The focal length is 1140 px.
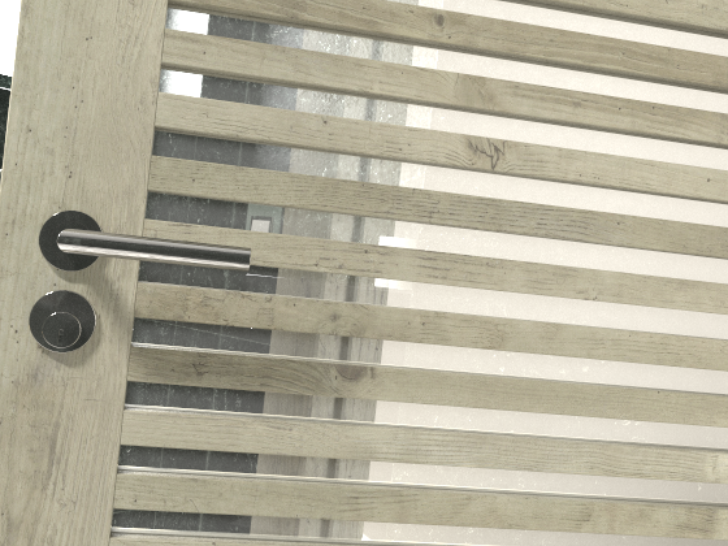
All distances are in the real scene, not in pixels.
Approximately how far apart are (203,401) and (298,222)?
0.70ft

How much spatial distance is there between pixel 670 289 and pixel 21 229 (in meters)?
0.71

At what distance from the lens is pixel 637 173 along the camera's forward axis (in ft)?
4.18

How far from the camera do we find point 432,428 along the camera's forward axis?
1.26m

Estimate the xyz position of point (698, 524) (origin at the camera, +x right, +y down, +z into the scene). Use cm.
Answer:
(39, 29, 130)

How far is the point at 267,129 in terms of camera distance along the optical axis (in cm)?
120

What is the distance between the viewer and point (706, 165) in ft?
4.30

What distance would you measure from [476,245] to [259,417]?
0.30 metres

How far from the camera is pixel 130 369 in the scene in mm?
1186

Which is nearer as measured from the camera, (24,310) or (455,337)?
(24,310)

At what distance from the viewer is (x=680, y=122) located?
1.28 meters

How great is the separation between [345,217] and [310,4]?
229 mm

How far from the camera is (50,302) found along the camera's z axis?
45.8 inches

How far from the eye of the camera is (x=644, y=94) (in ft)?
4.25

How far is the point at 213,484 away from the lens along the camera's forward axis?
1203 millimetres

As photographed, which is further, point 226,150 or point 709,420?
point 709,420

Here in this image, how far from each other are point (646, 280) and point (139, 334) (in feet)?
1.85

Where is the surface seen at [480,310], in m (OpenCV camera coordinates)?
(0.13, 0.04, 1.27)

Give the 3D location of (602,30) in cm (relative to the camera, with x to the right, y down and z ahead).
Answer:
(27, -28, 128)

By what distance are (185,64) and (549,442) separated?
57cm

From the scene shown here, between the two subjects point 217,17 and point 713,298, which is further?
point 713,298
